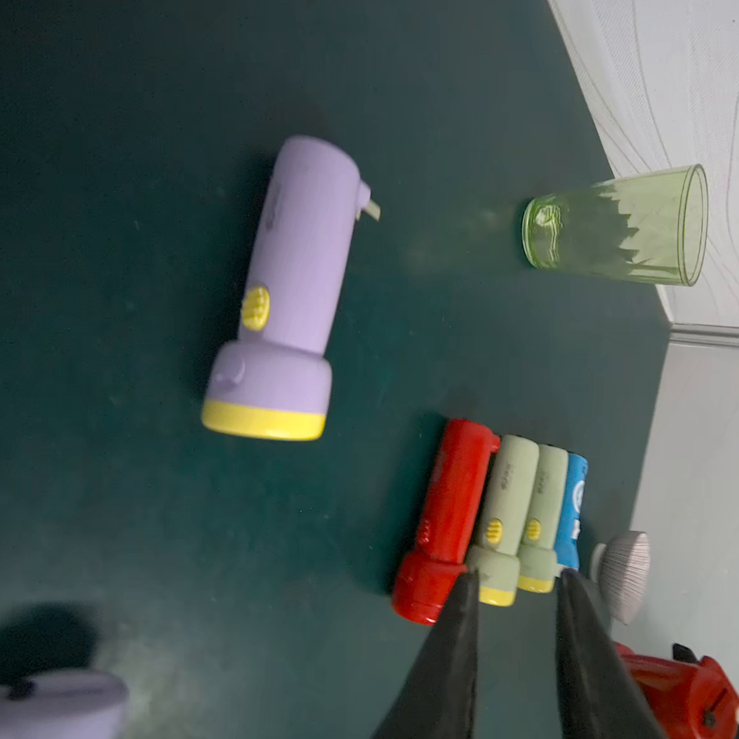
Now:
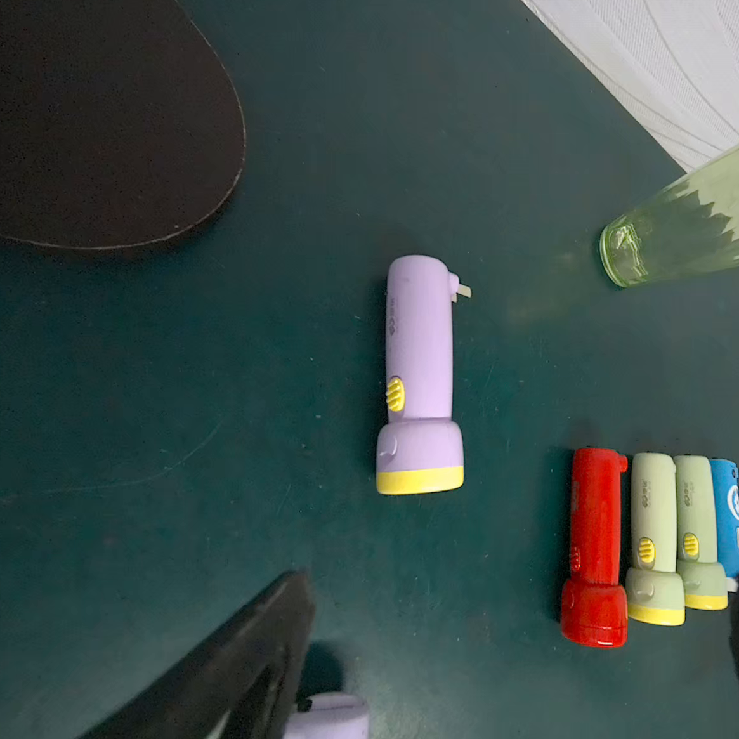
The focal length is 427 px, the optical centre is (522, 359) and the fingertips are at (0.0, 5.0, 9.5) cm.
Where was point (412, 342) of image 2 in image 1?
[293, 248]
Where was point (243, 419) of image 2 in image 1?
out of view
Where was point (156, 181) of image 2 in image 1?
out of view
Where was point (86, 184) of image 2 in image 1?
out of view
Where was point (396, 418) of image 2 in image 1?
[250, 338]
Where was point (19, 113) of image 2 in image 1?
out of view
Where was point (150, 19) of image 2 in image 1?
out of view
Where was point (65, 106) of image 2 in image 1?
out of view
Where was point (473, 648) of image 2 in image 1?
[286, 618]
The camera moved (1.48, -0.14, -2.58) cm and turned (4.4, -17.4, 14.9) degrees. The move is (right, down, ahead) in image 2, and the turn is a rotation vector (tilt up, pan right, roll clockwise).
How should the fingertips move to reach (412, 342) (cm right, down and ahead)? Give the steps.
Same point in image 1: (293, 248)
Lens distortion: small, but non-square pixels can throw off triangulation
Depth ≈ 22.9 cm
Right of the camera = (x - centre x) · depth / focal length = (412 - 522) · 22.9 / 427 = -5.9 cm
Down from the camera = (y - centre y) · depth / focal length = (342 - 359) · 22.9 / 427 = -0.9 cm
Offset = (right, down, depth) - fingertips = (-5.9, -0.9, 22.9) - (0.0, 5.0, 9.5) = (-5.9, -5.9, 13.4) cm
Between the fingers? no
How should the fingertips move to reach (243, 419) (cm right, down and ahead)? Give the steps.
Same point in image 1: out of view, so can't triangulate
Depth ≈ 20.2 cm
Right of the camera = (x - centre x) · depth / focal length = (243 - 522) · 20.2 / 427 = -13.2 cm
Down from the camera = (y - centre y) · depth / focal length = (419 - 359) · 20.2 / 427 = 2.8 cm
Offset = (right, down, depth) - fingertips = (-13.2, 2.8, 20.2) - (0.0, 5.0, 9.5) = (-13.2, -2.2, 10.7) cm
Between the fingers? no
